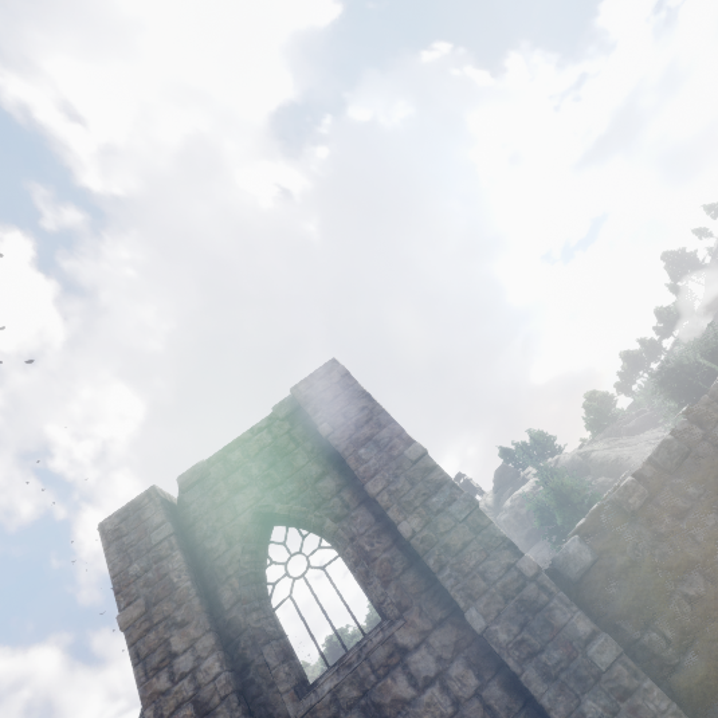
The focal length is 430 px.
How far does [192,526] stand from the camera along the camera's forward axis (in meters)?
8.70

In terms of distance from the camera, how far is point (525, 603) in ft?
20.6

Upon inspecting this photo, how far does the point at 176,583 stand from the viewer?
7726 millimetres

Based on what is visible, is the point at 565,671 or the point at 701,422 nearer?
the point at 565,671

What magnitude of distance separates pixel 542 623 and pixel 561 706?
36.7 inches

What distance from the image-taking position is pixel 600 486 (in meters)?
61.9

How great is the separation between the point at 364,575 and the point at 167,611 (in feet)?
11.2

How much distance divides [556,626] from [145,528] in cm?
747

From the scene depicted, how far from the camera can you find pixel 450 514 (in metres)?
7.32

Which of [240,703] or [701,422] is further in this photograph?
[701,422]

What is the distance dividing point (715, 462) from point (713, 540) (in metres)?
1.36

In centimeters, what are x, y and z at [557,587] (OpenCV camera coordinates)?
(300, 346, 633)

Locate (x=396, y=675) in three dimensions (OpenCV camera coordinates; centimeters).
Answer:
(57, 475, 636)

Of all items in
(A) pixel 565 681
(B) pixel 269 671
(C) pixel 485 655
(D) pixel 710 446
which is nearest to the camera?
(A) pixel 565 681

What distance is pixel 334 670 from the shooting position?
6675 millimetres

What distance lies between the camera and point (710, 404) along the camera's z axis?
7.70 m

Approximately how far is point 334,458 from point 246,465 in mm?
1971

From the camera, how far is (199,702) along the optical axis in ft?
21.3

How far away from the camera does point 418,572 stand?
7.17m

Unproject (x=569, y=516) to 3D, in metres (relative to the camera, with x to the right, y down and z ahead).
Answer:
(18.08, 13.58, 36.02)

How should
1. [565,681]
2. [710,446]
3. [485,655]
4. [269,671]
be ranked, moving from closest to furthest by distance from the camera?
1. [565,681]
2. [485,655]
3. [269,671]
4. [710,446]

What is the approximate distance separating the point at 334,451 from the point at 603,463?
7180cm

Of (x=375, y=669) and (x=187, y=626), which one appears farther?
(x=187, y=626)
